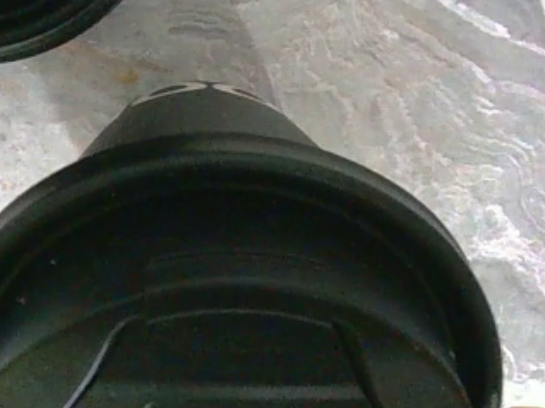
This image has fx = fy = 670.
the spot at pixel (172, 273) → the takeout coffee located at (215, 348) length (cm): 1
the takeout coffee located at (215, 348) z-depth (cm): 8
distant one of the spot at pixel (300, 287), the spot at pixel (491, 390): spot at pixel (491, 390)
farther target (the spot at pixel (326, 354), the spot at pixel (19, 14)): spot at pixel (19, 14)
